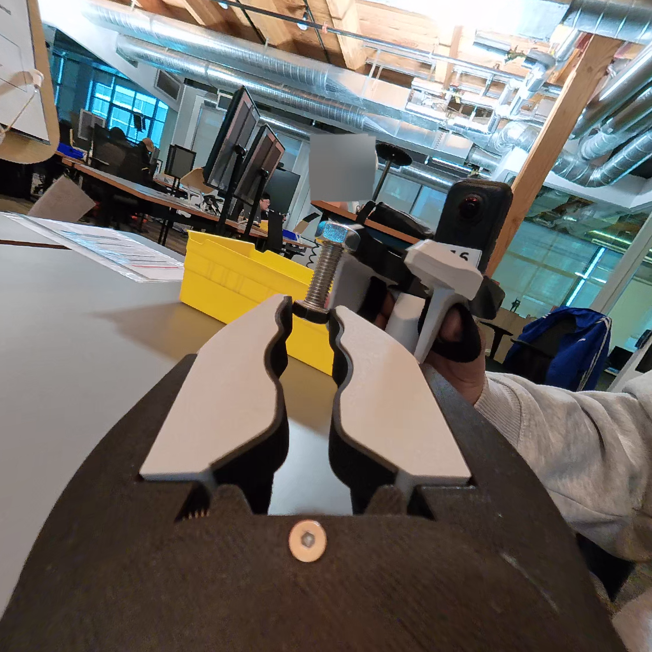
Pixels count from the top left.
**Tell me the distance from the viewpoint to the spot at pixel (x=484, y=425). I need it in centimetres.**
7.6cm

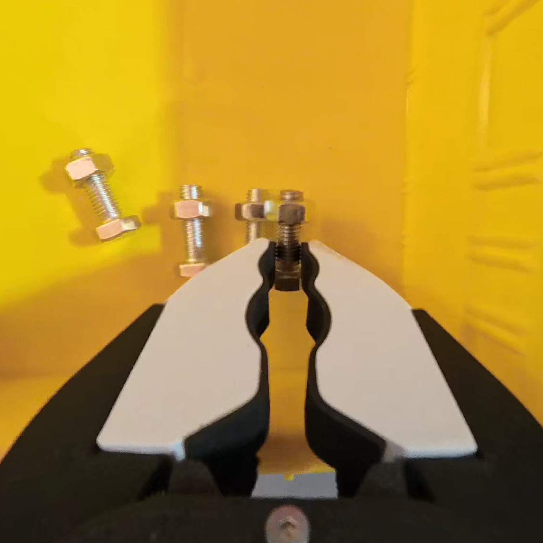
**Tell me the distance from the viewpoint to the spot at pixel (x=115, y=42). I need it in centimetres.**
15.7cm

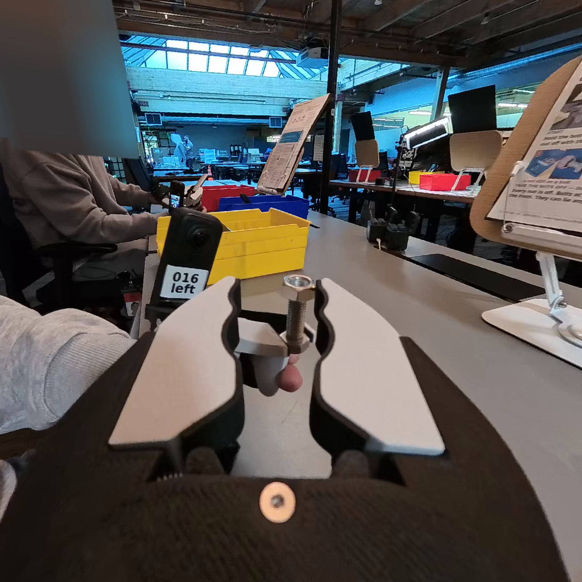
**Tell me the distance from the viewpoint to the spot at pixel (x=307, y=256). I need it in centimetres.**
74.7cm

